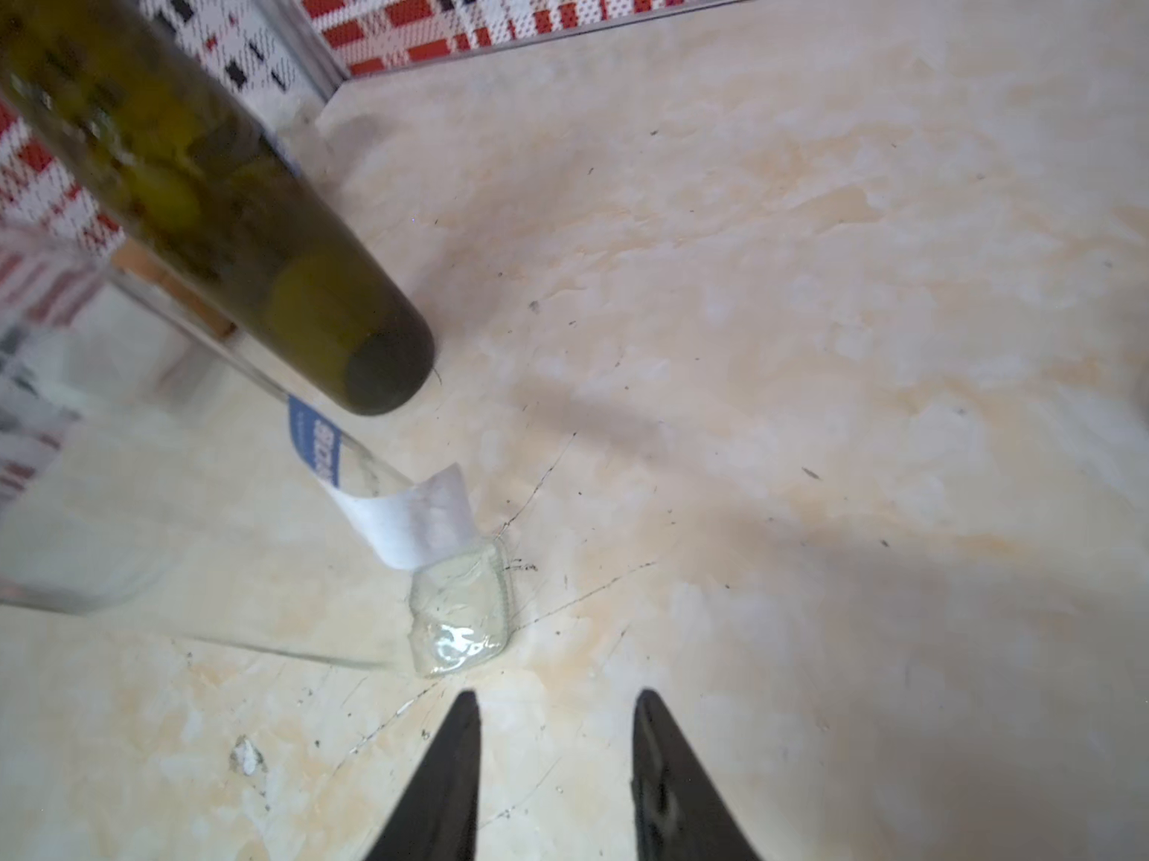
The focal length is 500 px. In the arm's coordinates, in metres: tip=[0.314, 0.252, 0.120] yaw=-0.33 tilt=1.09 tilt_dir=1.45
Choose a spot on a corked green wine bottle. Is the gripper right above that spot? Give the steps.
Corked green wine bottle: at (155, 137)
Where the gripper would land: (661, 760)
Offset right in the image ~ -0.137 m
Offset up in the image ~ 0.184 m
Image right, in the arm's axes = (cos(yaw), sin(yaw)) = (cos(-0.33), sin(-0.33)) = (0.946, -0.324)
Image up, in the arm's axes = (-sin(yaw), cos(yaw)) = (0.324, 0.946)
Move = offset right * image right + offset up * image up = -0.137 * (0.946, -0.324) + 0.184 * (0.324, 0.946) = (-0.070, 0.218) m
Goal = tip + move = (0.314, 0.252) + (-0.070, 0.218) = (0.244, 0.470) m
Length of the move = sqrt((-0.070)**2 + 0.218**2) = 0.229 m
Lined up (within 0.02 m)? 0.229 >= 0.02, so no
